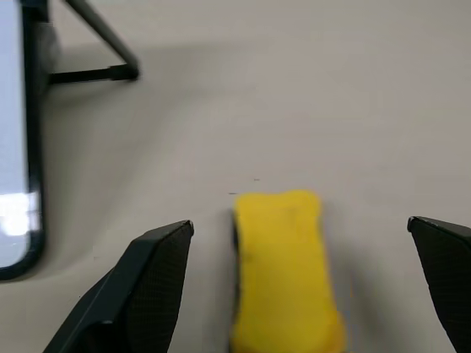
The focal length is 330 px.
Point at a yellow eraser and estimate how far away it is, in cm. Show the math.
Pixel: (287, 333)
Edge pixels: (239, 286), (331, 286)
Size in the image = 331 - 239 = 92 px
Physical size ~ 3.0 cm
Distance = focal length * physical size / size in the image = 330 * 3.0 / 92 = 10.8 cm
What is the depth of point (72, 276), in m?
0.123
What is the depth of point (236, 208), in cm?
13.0
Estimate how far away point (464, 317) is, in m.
0.076
